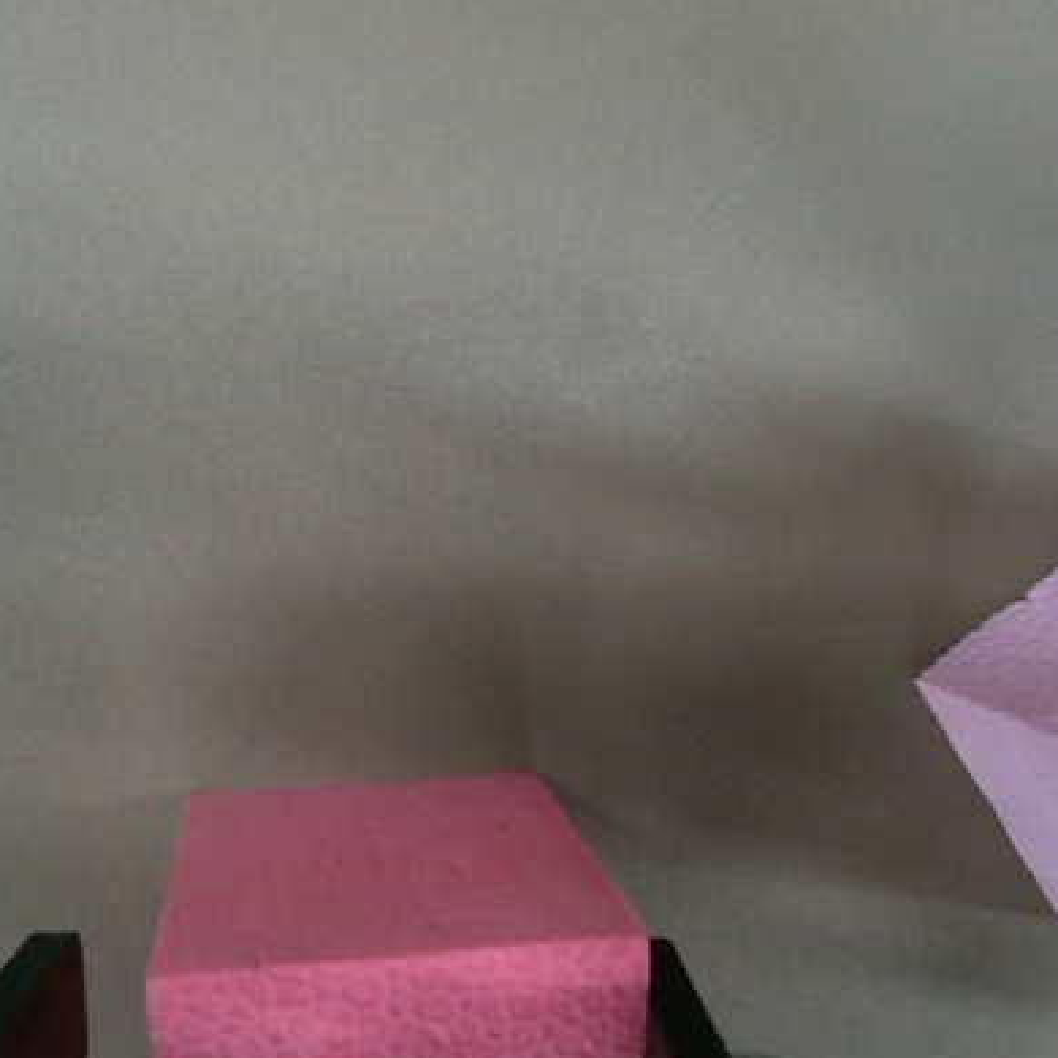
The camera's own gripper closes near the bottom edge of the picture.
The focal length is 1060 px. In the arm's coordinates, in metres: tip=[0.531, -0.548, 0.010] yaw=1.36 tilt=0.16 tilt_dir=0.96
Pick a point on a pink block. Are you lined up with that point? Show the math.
Pink block: at (397, 972)
Where the gripper would land: (349, 1008)
Offset right in the image ~ 0.002 m
Offset up in the image ~ 0.027 m
Image right, in the arm's axes = (cos(yaw), sin(yaw)) = (cos(1.36), sin(1.36)) = (0.209, 0.978)
Image up, in the arm's axes = (-sin(yaw), cos(yaw)) = (-0.978, 0.209)
Move = offset right * image right + offset up * image up = 0.002 * (0.209, 0.978) + 0.027 * (-0.978, 0.209) = (-0.026, 0.008) m
New position = tip + move = (0.531, -0.548) + (-0.026, 0.008) = (0.505, -0.540) m
Distance to move = sqrt((-0.026)**2 + 0.008**2) = 0.027 m
Lined up (within 0.02 m)? 0.027 >= 0.02, so no
